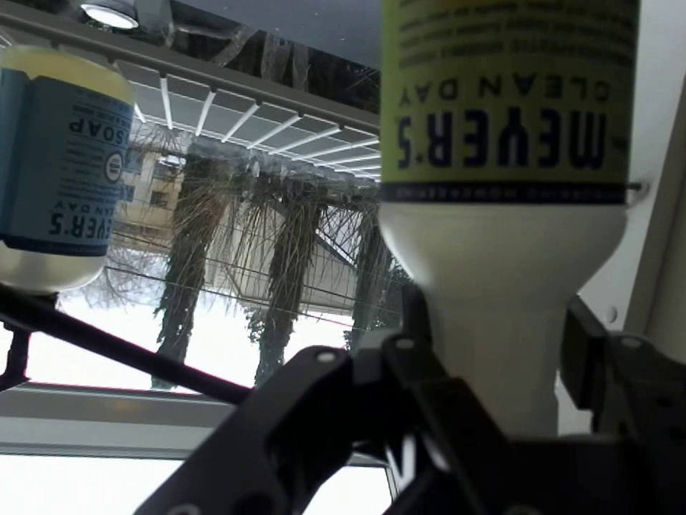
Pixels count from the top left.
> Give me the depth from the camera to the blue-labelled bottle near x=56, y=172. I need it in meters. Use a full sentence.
The estimated depth of the blue-labelled bottle near x=56, y=172 from the camera is 0.276 m.
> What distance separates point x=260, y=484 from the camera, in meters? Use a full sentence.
The depth of point x=260, y=484 is 0.085 m.
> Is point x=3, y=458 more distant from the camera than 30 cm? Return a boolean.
true
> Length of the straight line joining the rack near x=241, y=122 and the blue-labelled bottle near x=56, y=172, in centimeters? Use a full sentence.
The rack near x=241, y=122 and the blue-labelled bottle near x=56, y=172 are 12.7 cm apart.
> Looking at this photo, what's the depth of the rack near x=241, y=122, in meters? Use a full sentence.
In this image, the depth of the rack near x=241, y=122 is roughly 0.367 m.
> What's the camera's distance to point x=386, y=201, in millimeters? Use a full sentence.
Point x=386, y=201 lies at roughly 134 mm from the camera.
